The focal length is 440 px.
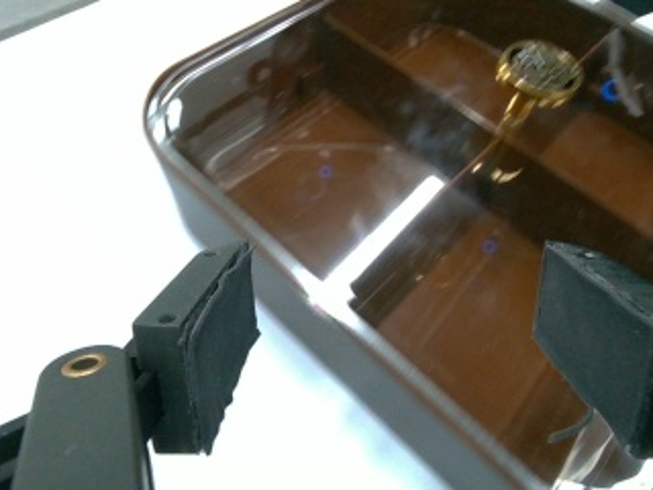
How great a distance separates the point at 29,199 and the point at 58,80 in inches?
3.60

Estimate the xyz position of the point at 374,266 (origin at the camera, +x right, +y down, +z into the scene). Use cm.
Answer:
(2.5, 1.1, 22.6)

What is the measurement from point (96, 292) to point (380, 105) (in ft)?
0.602

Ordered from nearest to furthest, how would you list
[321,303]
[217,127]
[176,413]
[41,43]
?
1. [176,413]
2. [321,303]
3. [217,127]
4. [41,43]

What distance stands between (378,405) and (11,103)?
276 millimetres

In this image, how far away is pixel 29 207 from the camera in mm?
242

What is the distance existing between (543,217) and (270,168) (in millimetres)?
152

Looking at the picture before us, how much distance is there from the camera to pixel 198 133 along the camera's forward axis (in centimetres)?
22.4

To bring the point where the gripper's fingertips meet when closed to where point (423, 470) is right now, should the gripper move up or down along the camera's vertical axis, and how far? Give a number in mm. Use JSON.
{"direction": "down", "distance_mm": 88}

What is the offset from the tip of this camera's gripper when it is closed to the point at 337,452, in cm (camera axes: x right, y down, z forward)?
(-1.3, 8.0, 7.4)

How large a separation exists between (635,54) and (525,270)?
0.501 feet

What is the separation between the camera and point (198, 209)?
0.608 feet

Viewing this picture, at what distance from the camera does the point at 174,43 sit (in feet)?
1.021

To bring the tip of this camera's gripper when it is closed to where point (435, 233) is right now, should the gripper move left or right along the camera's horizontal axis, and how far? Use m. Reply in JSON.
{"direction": "right", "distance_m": 0.042}

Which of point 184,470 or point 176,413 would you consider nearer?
point 176,413

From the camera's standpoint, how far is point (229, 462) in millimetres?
184

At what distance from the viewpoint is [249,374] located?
7.93 inches

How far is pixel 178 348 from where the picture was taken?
6.9cm

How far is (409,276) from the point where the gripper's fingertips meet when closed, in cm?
11.6

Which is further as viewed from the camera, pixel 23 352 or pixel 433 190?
pixel 433 190

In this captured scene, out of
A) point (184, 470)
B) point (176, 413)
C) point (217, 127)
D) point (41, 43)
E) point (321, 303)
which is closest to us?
point (176, 413)

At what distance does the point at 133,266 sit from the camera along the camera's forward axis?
0.744 feet

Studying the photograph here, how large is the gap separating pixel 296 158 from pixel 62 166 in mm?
130

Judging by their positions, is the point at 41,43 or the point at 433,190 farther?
the point at 41,43

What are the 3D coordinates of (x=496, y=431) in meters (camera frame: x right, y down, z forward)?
(0.075, 0.082, 0.189)

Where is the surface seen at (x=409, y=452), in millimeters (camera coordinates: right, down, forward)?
(36, 89, 187)

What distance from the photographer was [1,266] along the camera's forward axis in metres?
0.224
